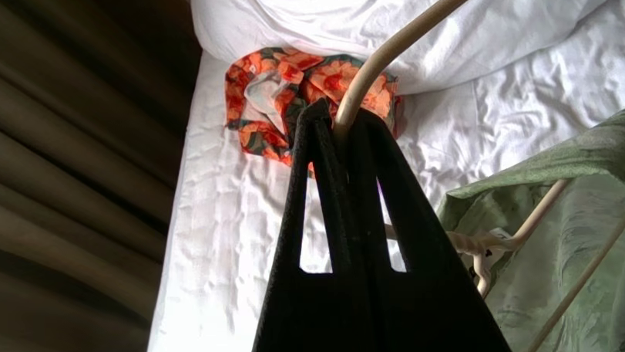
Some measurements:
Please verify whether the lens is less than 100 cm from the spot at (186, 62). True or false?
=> False.
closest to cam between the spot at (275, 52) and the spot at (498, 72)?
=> I'd say the spot at (498, 72).
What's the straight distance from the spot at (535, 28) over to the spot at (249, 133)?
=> I'd say 58.8 cm.
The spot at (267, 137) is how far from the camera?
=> Looks like 102.8 cm.
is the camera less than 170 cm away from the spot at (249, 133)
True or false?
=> True.
